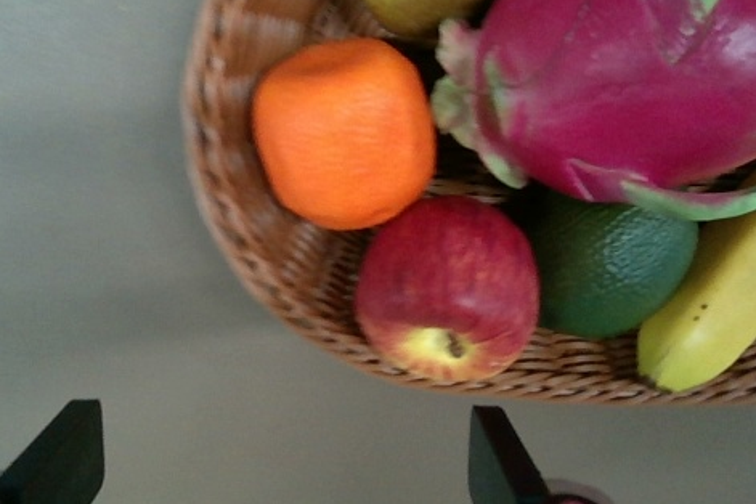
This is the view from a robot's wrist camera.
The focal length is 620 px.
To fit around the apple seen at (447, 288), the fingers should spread 7 centimetres.
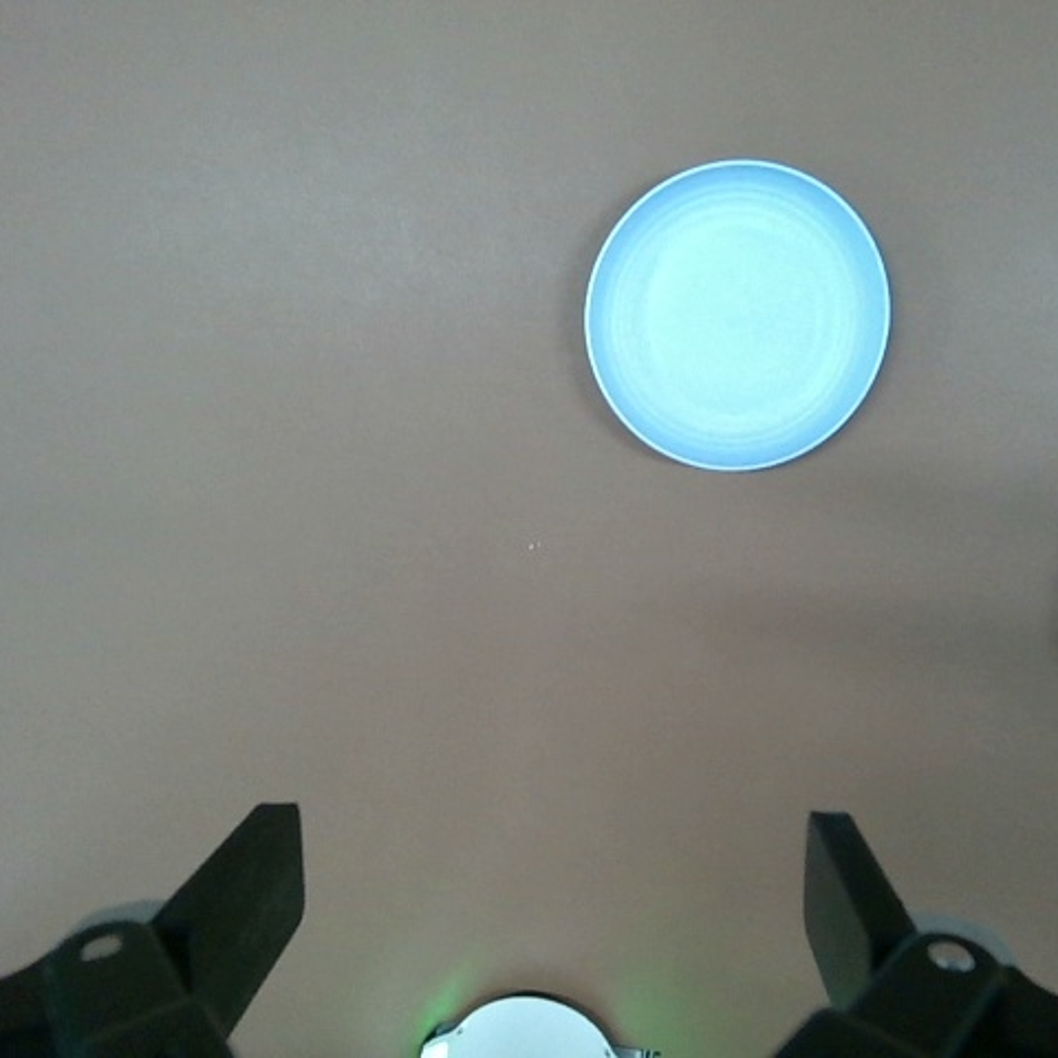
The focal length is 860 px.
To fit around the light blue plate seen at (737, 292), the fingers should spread 20 centimetres.
